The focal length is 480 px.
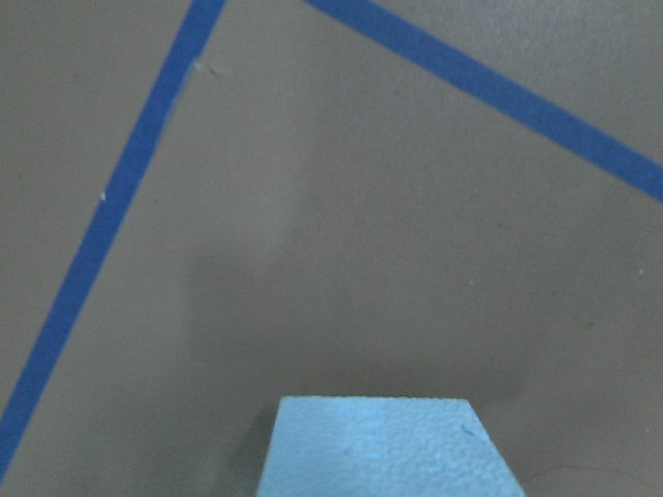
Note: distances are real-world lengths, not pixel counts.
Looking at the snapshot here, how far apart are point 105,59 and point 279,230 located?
8.8 centimetres

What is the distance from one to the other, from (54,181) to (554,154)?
0.185 m

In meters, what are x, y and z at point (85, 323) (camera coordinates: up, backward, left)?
(-0.029, -0.183, 0.094)

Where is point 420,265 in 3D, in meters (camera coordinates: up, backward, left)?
(-0.007, -0.177, -0.033)

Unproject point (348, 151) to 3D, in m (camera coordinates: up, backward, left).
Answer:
(0.035, -0.174, -0.006)

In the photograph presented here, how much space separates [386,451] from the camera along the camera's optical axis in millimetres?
127

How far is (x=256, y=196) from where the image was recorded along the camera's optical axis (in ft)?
0.578

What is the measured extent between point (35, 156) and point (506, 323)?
0.186m

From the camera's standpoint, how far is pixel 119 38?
0.172m

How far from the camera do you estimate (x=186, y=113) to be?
0.572 ft

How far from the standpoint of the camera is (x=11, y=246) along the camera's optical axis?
0.183 metres

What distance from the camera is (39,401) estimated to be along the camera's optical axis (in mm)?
186

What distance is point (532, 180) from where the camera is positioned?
173 millimetres

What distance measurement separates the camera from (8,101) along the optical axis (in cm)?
17.7

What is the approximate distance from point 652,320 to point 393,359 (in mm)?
97

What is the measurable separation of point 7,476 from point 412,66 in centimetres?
22.4

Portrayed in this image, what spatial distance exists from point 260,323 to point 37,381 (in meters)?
0.091

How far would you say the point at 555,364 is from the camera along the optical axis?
179mm
